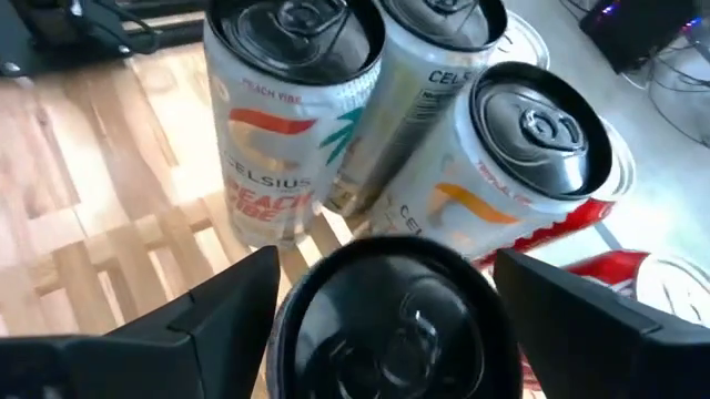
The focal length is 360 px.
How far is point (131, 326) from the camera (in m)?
0.06
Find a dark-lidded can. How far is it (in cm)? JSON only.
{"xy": [391, 316], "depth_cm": 8.2}
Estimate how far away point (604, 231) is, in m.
1.70
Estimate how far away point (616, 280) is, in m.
0.15
